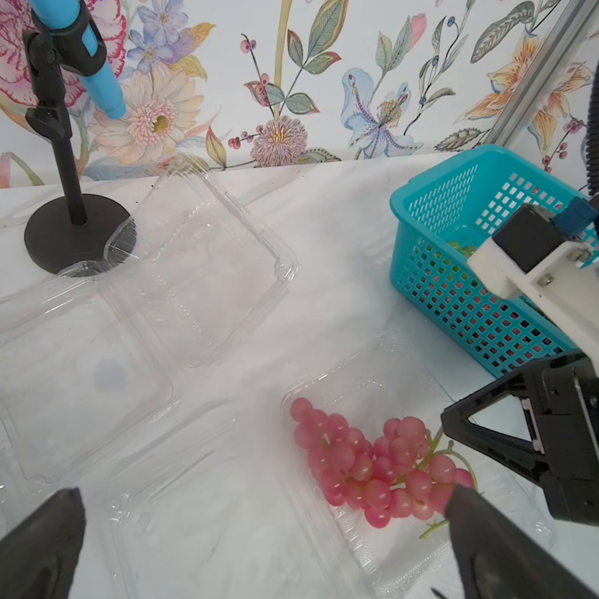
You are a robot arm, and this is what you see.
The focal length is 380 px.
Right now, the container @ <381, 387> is 0.301 meters from the gripper tips.
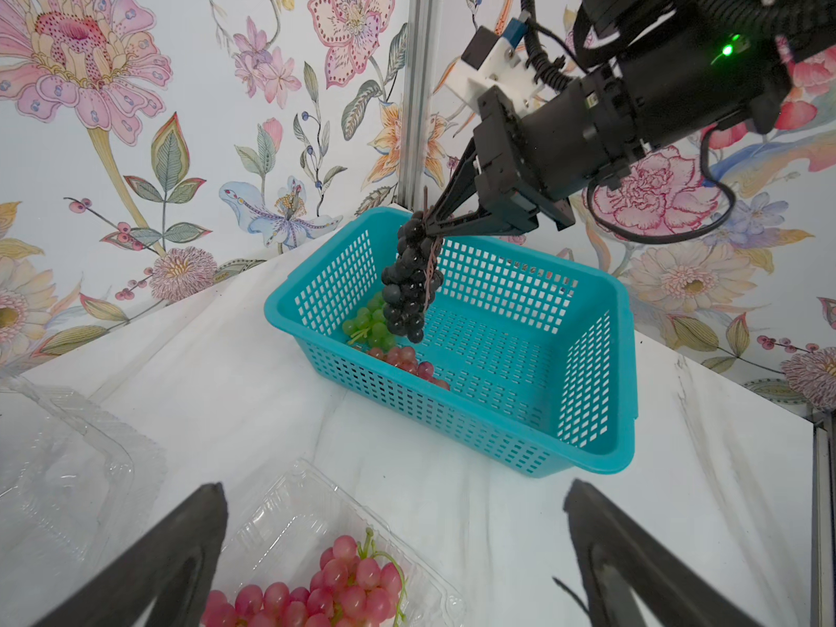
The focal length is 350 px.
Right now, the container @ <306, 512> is 0.270 meters from the gripper tips.
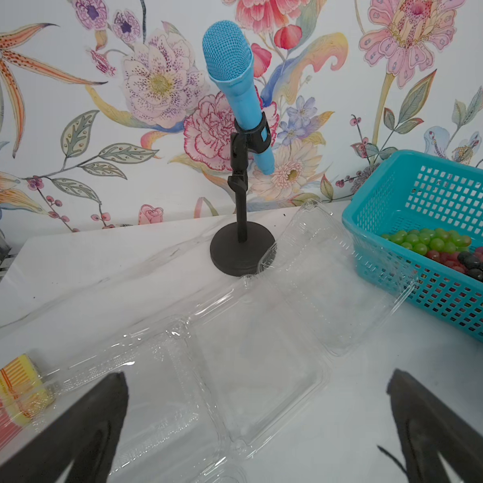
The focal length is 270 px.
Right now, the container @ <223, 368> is 0.253 meters from the gripper tips.
